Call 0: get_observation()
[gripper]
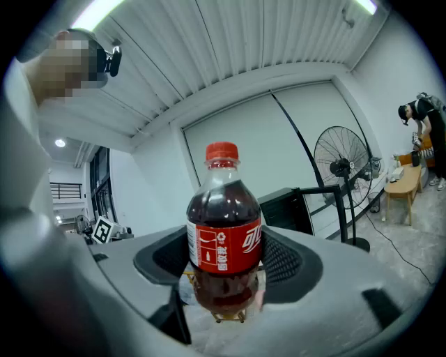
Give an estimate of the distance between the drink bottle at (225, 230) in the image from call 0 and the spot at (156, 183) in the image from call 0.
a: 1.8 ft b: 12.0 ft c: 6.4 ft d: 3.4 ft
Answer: c
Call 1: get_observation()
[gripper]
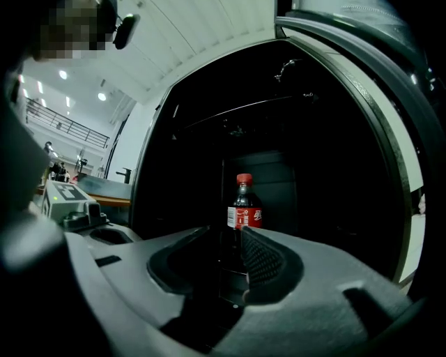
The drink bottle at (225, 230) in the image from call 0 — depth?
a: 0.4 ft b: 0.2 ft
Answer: b
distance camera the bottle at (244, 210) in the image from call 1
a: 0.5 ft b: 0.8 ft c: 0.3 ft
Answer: a
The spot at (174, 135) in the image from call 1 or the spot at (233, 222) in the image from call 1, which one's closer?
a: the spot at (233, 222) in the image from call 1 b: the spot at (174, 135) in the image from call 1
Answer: a
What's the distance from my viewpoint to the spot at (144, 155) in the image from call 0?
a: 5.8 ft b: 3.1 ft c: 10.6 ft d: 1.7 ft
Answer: a
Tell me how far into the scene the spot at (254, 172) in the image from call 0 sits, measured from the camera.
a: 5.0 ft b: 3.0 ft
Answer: a
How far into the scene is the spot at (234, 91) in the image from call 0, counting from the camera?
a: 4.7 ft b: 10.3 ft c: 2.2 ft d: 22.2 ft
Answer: a
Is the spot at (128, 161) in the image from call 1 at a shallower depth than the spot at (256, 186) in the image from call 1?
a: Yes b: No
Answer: b
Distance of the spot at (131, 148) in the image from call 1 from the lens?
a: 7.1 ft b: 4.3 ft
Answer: b
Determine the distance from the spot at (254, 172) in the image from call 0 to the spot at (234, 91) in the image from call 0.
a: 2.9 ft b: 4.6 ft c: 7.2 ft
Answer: b
